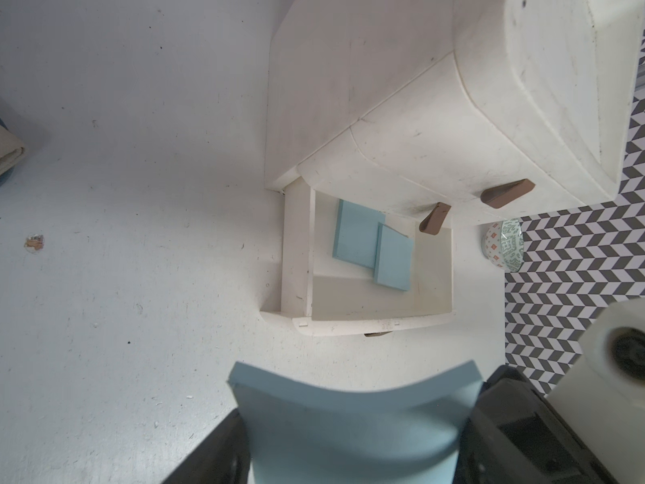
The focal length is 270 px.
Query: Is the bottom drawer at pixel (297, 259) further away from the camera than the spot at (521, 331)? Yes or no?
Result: No.
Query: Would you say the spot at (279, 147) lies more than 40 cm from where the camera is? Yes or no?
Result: No.
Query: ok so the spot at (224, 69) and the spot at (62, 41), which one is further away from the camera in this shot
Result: spot at (224, 69)
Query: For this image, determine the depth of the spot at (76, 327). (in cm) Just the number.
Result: 22.4
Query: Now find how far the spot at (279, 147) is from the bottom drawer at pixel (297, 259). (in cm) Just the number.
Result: 10.8
